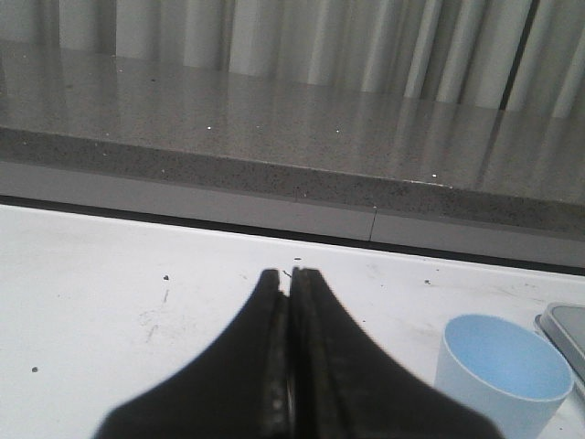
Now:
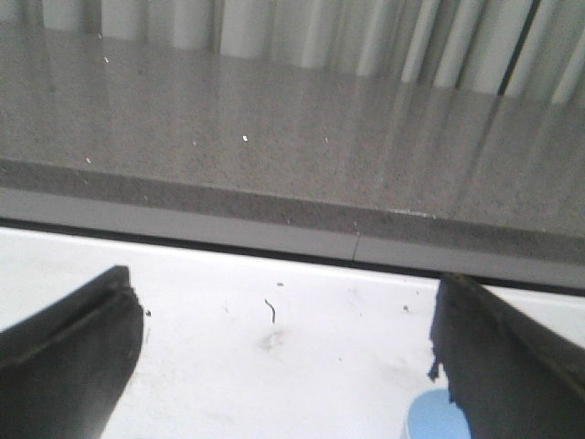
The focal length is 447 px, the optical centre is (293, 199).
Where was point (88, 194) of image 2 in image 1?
[105, 168]
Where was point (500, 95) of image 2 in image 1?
[502, 110]
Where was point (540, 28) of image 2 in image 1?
[537, 44]
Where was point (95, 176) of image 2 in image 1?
[113, 149]
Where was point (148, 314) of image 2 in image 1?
[166, 278]
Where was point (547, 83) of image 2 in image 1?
[547, 98]
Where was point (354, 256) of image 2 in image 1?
[370, 236]
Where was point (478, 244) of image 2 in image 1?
[497, 217]
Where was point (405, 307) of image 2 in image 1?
[426, 281]
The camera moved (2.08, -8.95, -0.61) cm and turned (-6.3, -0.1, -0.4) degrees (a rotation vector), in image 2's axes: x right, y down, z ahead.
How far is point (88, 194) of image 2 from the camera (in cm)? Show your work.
Match in image 1: (105, 168)
Lens distortion: small
Corrected for the turn = (105, 168) rotated by (6.3, 0.1, 0.4) degrees = (104, 117)
Parallax in y = 117 - 194 = -77 px
Pixels from centre = 117 - 199 = -82 px
Depth = (focal length * move down - pixels from centre * move ahead) / parallax = (447 * (-8.95) - (-82) * (-0.61)) / (-77) = (-4000.65 - 50.02) / (-77) = -4050.67 / (-77) = 52.6 cm
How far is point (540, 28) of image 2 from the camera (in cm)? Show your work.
Match in image 1: (537, 44)
Lens distortion: small
Corrected for the turn = (537, 44) rotated by (6.3, 0.1, 0.4) degrees = (551, -12)
Parallax in y = -12 - 28 = -40 px
Pixels from centre = -12 - 199 = -211 px
Depth = (focal length * move down - pixels from centre * move ahead) / parallax = (447 * (-8.95) - (-211) * (-0.61)) / (-40) = (-4000.65 - 128.71) / (-40) = -4129.36 / (-40) = 103.2 cm
